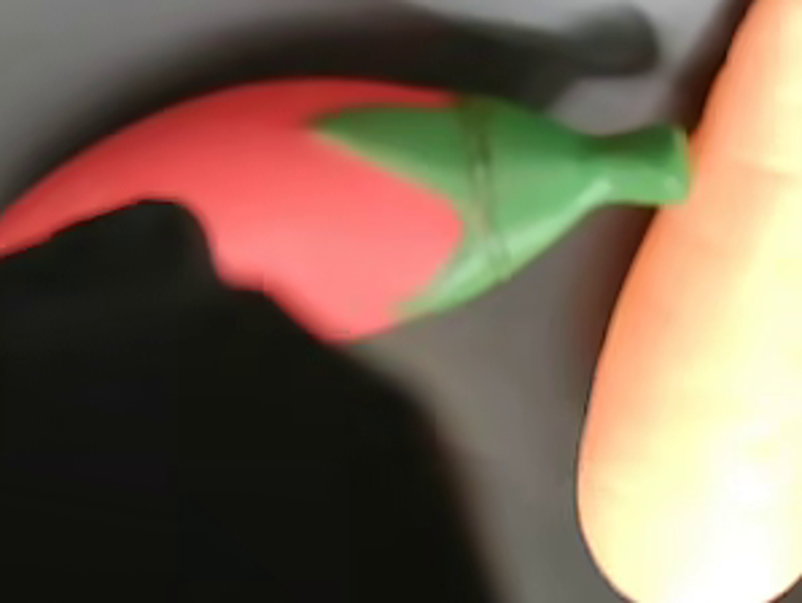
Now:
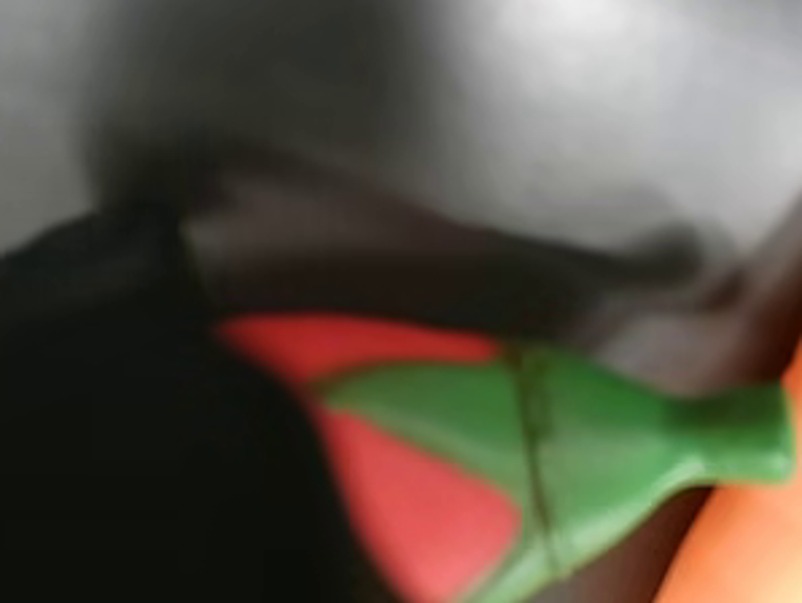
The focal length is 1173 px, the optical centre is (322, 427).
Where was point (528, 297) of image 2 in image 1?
[490, 65]
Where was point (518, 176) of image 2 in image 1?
out of view
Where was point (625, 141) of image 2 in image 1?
out of view
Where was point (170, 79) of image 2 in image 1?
out of view
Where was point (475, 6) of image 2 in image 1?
out of view
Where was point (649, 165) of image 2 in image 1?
out of view
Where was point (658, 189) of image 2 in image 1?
out of view
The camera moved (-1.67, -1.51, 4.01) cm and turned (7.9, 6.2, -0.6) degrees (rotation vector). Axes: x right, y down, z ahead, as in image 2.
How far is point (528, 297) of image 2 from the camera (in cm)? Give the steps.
In image 1: (490, 65)
Lens distortion: too large to triangulate
Depth by eye ≈ 13.2 cm
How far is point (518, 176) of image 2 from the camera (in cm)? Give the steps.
In image 1: out of view, so can't triangulate
Depth by eye ≈ 12.2 cm
